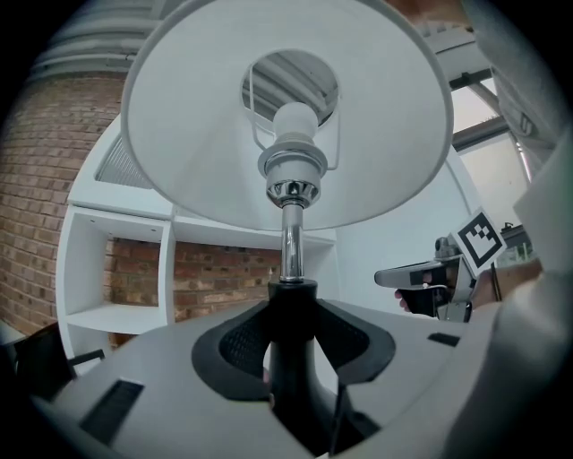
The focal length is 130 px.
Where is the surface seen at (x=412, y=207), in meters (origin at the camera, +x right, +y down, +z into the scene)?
(0.752, -0.143, 0.640)

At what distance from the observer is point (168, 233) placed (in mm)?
252

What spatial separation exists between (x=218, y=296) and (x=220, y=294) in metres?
0.01

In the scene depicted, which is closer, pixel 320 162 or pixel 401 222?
pixel 320 162

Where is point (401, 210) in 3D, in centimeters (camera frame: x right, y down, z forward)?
(70.9, -13.1, 69.1)

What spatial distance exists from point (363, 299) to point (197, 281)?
991 millimetres

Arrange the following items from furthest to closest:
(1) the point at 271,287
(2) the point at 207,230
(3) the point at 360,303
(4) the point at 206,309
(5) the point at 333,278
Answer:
1. (3) the point at 360,303
2. (5) the point at 333,278
3. (4) the point at 206,309
4. (2) the point at 207,230
5. (1) the point at 271,287

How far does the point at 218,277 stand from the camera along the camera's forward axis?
0.56 m

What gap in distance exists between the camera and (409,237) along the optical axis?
2.107ft

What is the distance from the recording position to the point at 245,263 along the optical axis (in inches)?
26.33

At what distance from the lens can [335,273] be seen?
666 millimetres

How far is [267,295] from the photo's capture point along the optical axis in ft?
2.29

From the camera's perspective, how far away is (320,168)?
10.8 cm

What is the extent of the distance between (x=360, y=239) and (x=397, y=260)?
0.938 feet

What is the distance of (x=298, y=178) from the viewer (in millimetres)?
100

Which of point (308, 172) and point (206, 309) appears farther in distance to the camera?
point (206, 309)

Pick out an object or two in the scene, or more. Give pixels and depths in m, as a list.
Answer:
- chrome stem (291,250): 0.101 m
- shade (286,195): 0.102 m

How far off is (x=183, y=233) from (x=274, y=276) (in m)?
0.53
